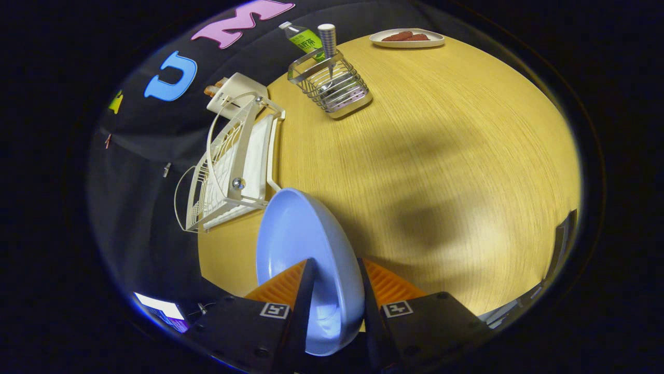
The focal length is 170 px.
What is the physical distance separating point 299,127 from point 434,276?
327 mm

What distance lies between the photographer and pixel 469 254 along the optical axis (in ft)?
0.37

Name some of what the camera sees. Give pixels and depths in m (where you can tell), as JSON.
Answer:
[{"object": "white wire dish rack", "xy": [233, 161]}, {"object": "white box", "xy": [236, 93], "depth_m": 0.314}, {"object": "spoon", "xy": [328, 44]}, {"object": "green-labelled bottle", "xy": [304, 38]}, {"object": "wooden table", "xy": [440, 155], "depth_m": 0.151}, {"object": "light blue plate", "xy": [300, 244]}]

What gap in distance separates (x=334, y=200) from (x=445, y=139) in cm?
15.5

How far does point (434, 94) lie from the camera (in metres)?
0.16

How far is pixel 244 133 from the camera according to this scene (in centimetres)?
21.2

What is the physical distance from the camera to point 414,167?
0.541ft

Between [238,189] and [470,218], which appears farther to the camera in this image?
[238,189]

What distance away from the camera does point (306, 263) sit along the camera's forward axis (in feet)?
0.44

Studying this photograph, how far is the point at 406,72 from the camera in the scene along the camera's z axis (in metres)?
0.19

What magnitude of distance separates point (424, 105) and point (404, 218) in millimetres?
167

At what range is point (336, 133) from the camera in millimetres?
235

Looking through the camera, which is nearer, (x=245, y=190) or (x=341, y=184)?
(x=341, y=184)

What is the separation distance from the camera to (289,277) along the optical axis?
10.6 cm

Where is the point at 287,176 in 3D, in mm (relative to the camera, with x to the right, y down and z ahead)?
(-81, -32, 270)

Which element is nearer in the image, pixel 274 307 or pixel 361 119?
pixel 274 307

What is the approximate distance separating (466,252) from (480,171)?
0.09 m

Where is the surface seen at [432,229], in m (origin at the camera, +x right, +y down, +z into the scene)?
(0.090, 0.039, 0.139)
